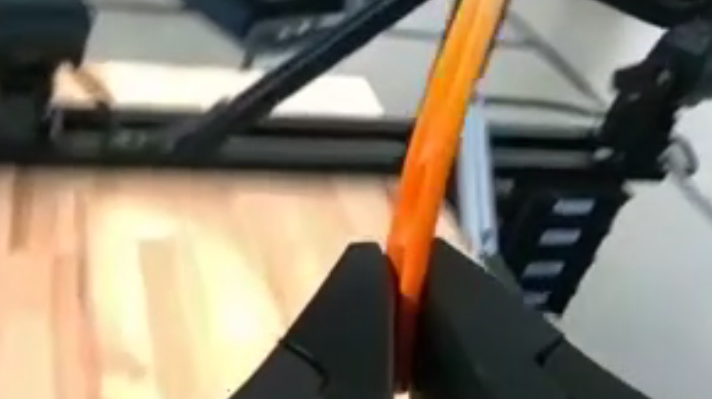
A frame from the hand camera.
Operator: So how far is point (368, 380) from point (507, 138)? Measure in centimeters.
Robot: 75.4 cm.
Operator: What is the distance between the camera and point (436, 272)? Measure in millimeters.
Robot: 95 mm.
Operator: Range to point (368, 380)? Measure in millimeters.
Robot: 69 mm.
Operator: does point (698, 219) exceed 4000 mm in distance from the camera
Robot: No.
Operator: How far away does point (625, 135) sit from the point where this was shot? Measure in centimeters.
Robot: 81.9 cm.
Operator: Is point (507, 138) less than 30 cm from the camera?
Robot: No.
